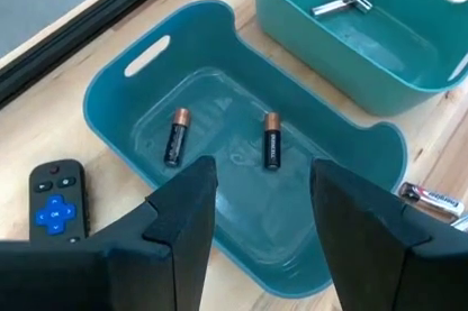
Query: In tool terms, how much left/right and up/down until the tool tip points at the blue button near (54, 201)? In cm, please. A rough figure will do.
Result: Shift 14 cm to the left and 10 cm down.
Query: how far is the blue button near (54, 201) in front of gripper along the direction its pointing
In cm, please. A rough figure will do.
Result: I'd say 13 cm.
